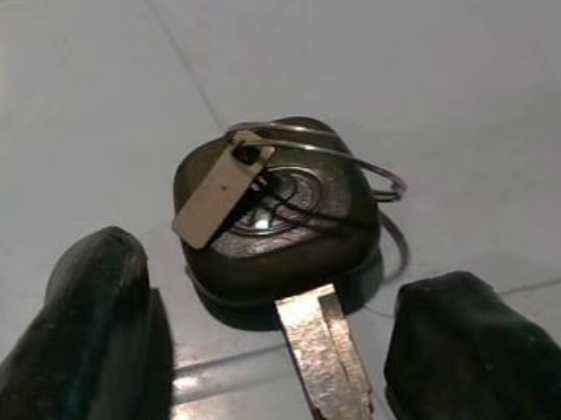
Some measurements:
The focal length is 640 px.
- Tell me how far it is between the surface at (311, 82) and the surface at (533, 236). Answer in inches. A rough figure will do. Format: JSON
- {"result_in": 2}
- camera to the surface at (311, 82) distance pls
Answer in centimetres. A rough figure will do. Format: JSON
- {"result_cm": 14}
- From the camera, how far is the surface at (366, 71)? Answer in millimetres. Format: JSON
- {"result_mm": 144}
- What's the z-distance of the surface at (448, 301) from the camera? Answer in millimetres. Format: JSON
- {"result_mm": 95}
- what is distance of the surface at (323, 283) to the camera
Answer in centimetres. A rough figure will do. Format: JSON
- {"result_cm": 10}
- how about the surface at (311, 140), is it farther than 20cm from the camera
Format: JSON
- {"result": false}
